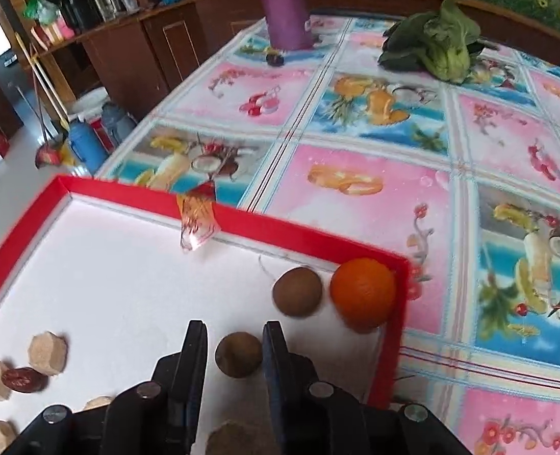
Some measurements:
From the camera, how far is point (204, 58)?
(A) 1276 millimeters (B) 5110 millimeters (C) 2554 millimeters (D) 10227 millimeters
A
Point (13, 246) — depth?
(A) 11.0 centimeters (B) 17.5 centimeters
B
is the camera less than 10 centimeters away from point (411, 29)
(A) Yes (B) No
B
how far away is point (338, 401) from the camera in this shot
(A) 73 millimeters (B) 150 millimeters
A
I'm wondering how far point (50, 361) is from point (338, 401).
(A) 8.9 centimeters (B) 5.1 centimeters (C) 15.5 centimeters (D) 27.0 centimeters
C
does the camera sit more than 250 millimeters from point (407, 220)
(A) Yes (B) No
B
